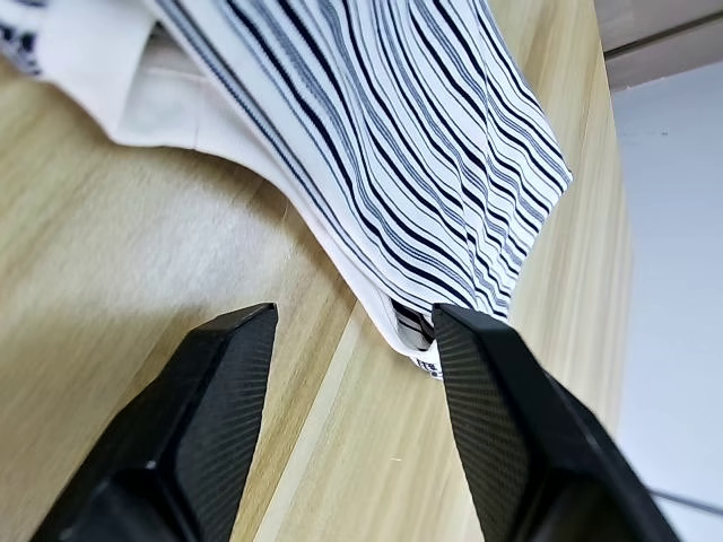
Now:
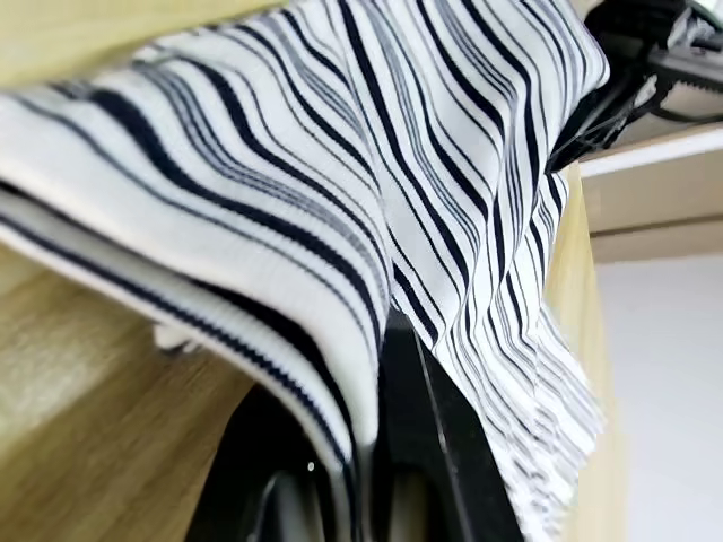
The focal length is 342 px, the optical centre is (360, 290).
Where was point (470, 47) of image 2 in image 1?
out of view
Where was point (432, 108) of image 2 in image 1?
out of view
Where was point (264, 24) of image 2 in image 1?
out of view
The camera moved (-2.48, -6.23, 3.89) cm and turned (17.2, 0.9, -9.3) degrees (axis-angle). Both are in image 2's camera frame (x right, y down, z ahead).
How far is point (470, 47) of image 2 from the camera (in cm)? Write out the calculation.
In image 1: out of view, so can't triangulate
Depth: about 12.5 cm
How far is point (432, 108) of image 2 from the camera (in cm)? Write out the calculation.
In image 1: out of view, so can't triangulate
Depth: about 12.0 cm
